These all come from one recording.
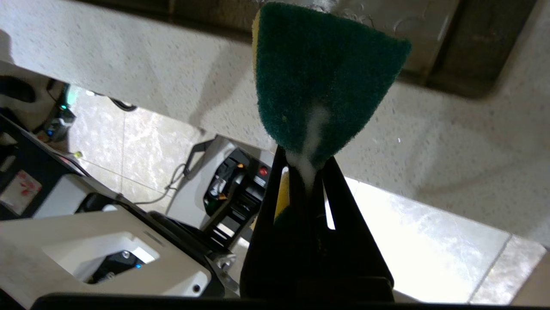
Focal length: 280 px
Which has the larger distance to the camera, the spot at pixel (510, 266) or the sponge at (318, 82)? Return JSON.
{"answer": "spot at pixel (510, 266)"}
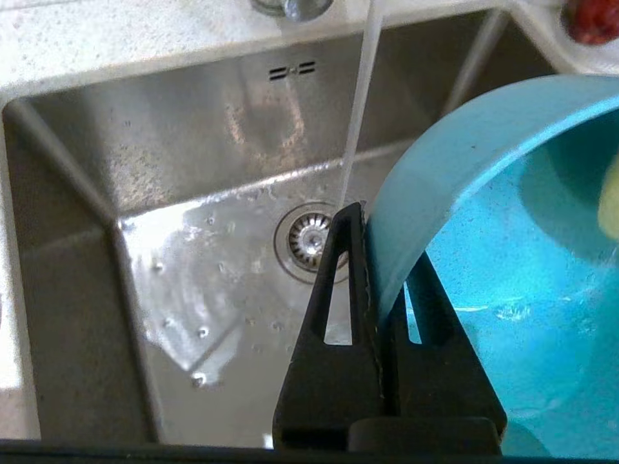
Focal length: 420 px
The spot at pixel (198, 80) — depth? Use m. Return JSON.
{"answer_m": 0.395}
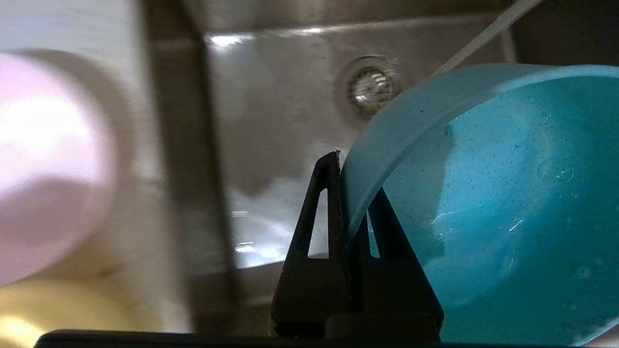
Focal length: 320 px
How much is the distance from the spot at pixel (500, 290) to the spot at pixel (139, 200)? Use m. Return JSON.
{"answer_m": 0.219}
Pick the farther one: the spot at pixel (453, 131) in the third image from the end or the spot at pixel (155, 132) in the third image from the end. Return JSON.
{"answer": "spot at pixel (155, 132) in the third image from the end"}
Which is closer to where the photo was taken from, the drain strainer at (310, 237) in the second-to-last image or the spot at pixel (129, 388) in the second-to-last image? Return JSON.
{"answer": "spot at pixel (129, 388) in the second-to-last image"}
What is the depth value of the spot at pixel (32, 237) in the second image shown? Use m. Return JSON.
{"answer_m": 0.310}
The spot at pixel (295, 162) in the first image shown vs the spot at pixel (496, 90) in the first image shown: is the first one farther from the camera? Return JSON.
{"answer": false}
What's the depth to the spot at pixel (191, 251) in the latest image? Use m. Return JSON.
{"answer_m": 0.259}
